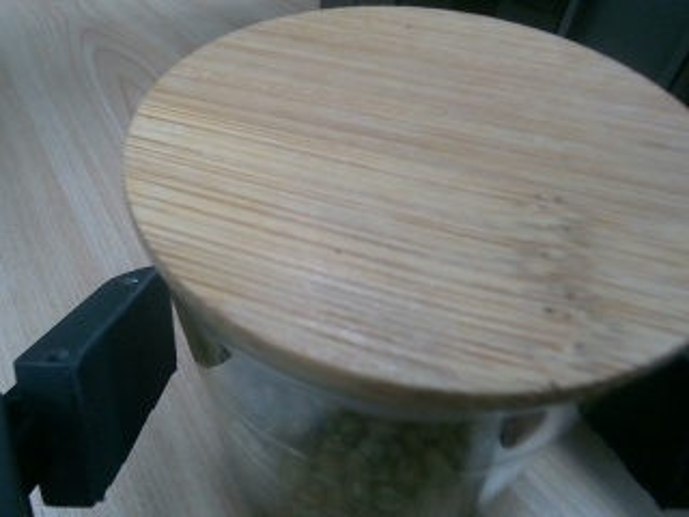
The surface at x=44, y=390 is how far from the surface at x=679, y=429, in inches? About 3.3 inches.
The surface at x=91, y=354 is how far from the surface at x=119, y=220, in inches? About 5.6 inches.
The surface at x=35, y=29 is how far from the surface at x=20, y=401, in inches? About 13.6 inches.
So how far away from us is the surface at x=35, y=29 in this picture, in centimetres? About 30.5 centimetres.
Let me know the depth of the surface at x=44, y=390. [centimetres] About 5.9 centimetres.
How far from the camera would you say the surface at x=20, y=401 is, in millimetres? About 59 millimetres.
